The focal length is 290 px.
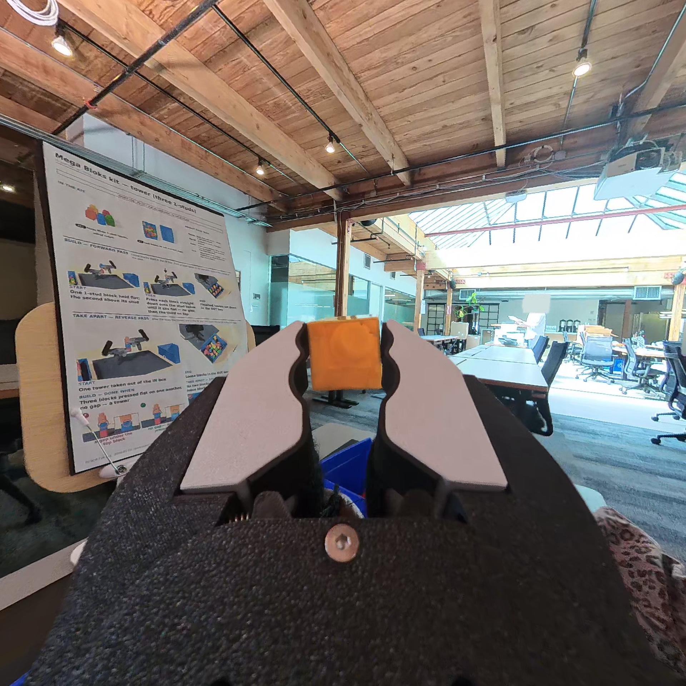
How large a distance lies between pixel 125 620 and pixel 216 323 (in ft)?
1.781

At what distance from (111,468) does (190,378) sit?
156 mm

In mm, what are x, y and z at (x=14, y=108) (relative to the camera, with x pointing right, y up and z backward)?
(-3890, 2776, -3412)

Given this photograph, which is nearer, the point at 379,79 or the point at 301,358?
the point at 301,358

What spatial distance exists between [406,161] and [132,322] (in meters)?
4.610

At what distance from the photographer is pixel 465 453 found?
6.9cm

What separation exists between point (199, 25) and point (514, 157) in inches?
143.27

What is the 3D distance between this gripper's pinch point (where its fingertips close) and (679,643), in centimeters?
42.5

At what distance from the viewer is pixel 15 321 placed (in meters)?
1.757

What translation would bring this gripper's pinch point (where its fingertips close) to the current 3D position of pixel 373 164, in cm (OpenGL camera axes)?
(45.0, 265.4, -415.1)

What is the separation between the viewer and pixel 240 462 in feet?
0.221

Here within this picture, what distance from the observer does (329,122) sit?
136.51 inches

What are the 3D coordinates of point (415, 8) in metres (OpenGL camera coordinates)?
(0.545, 2.510, -2.159)

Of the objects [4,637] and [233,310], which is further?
[233,310]

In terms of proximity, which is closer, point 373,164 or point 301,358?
point 301,358

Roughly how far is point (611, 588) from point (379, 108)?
4117 millimetres

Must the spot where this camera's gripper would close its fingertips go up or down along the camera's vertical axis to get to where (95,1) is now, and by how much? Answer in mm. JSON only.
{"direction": "up", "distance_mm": 2438}

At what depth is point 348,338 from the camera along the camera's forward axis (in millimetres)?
130

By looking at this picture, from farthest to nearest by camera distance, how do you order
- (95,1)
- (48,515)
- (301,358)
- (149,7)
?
(149,7), (95,1), (48,515), (301,358)

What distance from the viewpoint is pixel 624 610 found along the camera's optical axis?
4.5 centimetres

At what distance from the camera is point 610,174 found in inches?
111.15

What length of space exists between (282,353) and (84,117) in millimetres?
5368

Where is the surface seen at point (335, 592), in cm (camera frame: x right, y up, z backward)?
(-0.1, -3.8, -4.4)

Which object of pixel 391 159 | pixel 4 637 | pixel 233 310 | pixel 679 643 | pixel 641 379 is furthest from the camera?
pixel 641 379

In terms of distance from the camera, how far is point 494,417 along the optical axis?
0.256ft

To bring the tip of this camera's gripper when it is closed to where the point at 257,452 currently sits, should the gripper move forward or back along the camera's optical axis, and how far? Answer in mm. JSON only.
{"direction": "back", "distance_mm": 75}

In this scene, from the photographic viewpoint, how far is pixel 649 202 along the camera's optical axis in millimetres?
4269
